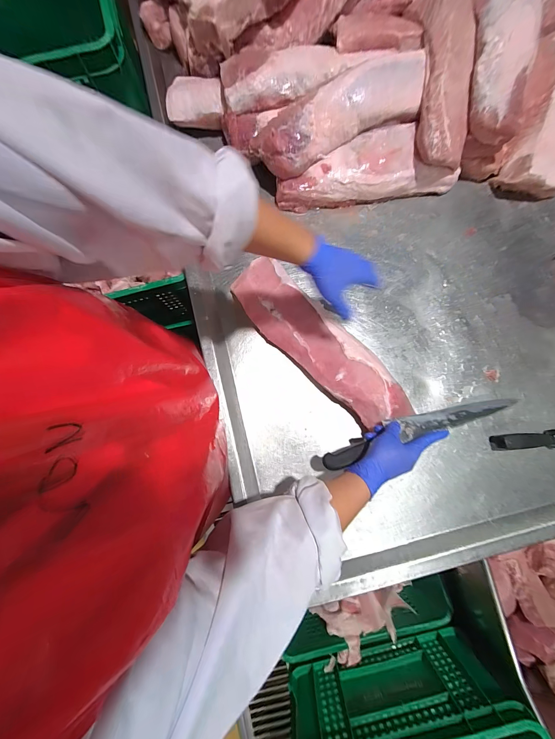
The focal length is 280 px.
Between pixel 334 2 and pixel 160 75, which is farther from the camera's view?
pixel 160 75

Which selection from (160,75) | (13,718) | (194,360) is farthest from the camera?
(160,75)

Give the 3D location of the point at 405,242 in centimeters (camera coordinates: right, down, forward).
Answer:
(31.0, -30.9, 67.5)

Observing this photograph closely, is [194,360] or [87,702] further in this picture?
[194,360]

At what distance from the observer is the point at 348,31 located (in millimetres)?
670

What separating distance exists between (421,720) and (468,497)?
0.530m

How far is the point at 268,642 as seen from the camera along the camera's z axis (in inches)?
11.29

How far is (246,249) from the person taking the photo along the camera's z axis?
0.378m

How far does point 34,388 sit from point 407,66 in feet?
2.999

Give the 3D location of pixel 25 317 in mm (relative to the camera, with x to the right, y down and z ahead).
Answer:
(-162, -33, 179)

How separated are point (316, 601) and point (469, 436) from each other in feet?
1.405

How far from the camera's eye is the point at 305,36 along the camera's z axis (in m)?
0.677

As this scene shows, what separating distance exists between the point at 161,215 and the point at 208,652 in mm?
398

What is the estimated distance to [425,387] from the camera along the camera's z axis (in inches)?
23.45

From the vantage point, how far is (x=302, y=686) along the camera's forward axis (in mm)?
761

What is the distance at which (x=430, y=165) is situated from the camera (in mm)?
645

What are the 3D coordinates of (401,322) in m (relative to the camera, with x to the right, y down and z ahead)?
(0.279, -0.106, 0.629)

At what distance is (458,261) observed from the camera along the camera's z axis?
2.178ft

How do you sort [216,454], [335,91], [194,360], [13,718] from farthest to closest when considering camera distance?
1. [335,91]
2. [194,360]
3. [216,454]
4. [13,718]

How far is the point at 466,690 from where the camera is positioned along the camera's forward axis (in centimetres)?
65.0

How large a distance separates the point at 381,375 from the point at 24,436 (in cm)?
51.7

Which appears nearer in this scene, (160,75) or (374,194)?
(374,194)

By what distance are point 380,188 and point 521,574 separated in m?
1.322
